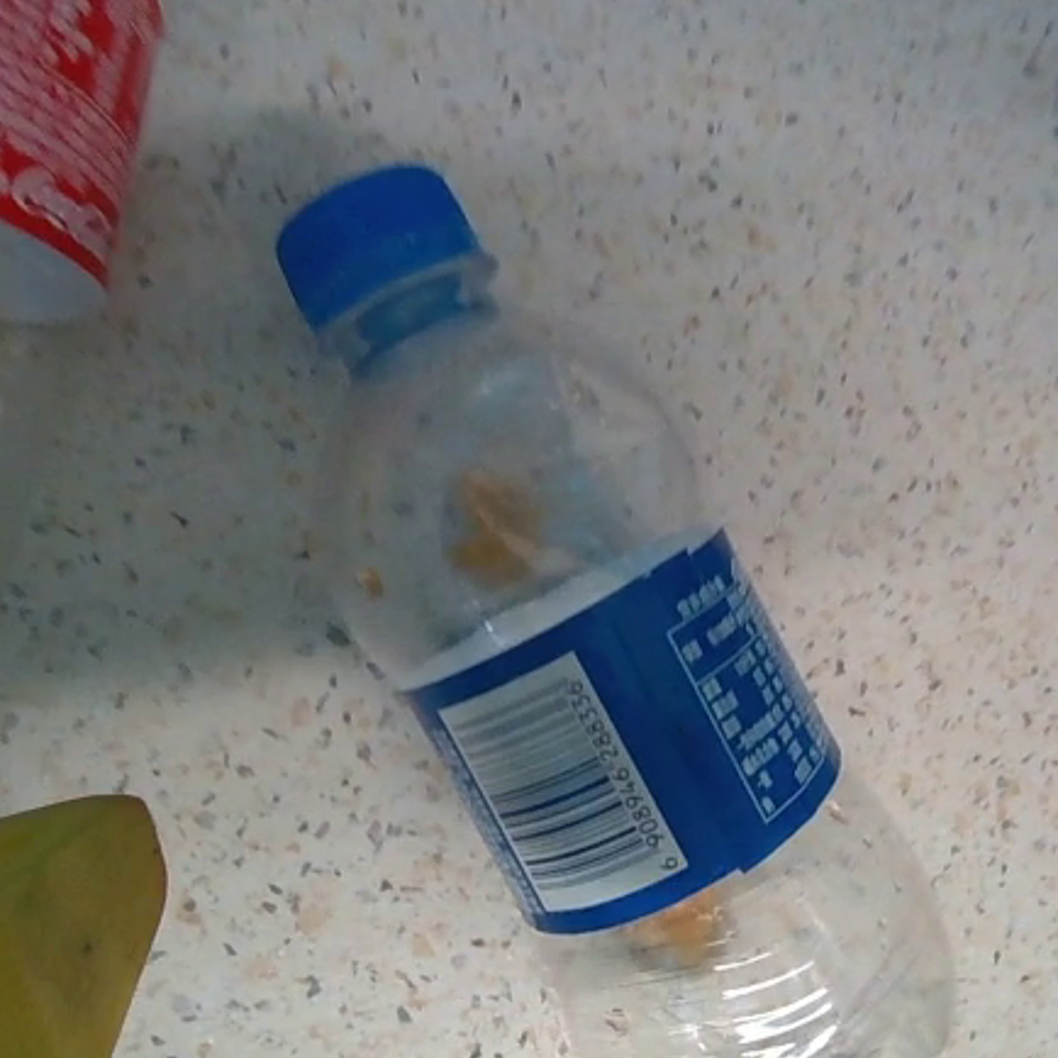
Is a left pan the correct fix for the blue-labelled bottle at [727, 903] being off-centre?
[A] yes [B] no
[B]
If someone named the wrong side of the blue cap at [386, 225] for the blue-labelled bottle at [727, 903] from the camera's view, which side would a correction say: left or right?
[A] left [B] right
[B]
